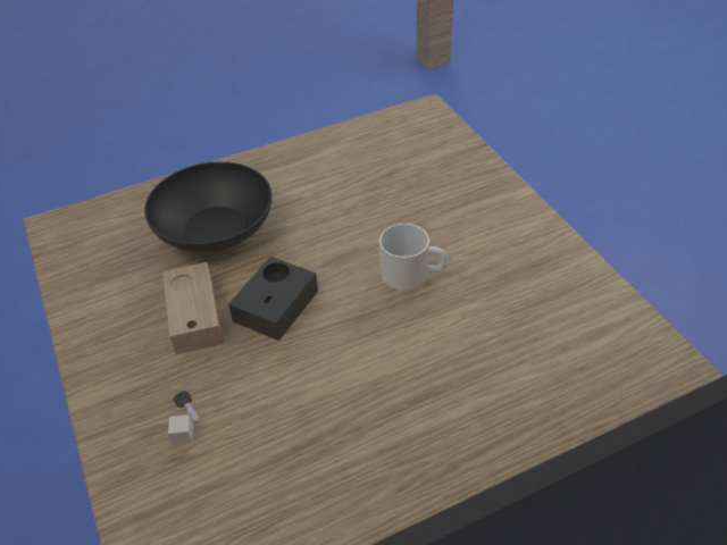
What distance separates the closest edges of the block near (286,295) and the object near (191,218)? 2 inches.
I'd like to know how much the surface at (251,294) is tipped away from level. 0°.
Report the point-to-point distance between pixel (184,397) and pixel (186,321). 4 inches.
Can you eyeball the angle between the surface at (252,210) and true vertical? 55°.
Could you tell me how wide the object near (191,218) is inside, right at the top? 8 inches.
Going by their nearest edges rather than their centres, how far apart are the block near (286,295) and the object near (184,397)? 5 inches.
